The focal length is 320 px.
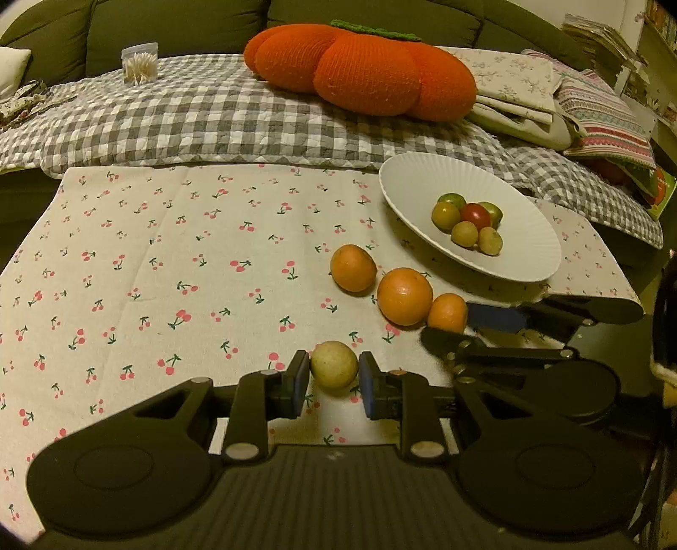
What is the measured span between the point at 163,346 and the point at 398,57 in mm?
397

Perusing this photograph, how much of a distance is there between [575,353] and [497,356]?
0.046m

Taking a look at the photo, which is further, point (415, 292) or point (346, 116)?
point (346, 116)

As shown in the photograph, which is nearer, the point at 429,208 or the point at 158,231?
the point at 158,231

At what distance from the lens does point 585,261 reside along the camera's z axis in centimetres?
33.6

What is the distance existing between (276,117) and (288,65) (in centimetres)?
7.2

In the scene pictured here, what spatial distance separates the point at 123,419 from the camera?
0.203 ft

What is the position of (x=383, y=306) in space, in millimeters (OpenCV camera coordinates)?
(34, 15, 222)

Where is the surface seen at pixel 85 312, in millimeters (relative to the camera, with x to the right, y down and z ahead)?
(-195, 22, 190)

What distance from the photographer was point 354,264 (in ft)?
0.746

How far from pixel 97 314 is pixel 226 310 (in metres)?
0.108

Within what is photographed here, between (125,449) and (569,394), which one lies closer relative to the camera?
(125,449)

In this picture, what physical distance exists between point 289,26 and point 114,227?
1.213 ft

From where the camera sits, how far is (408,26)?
2.013 feet

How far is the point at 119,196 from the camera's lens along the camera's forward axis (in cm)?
28.5

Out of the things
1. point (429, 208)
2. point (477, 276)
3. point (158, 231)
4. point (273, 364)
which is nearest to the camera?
point (273, 364)

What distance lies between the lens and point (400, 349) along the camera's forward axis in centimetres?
21.7

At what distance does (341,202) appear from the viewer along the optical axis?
0.320 m

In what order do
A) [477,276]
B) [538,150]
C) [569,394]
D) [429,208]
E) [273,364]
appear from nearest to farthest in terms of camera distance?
[569,394], [273,364], [477,276], [429,208], [538,150]

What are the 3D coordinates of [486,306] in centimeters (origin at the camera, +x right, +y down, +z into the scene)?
(11.1, 1.6, 21.3)

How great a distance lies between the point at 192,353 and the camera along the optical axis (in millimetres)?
191

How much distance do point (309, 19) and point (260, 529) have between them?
0.939 meters

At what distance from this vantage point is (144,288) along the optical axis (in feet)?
0.709
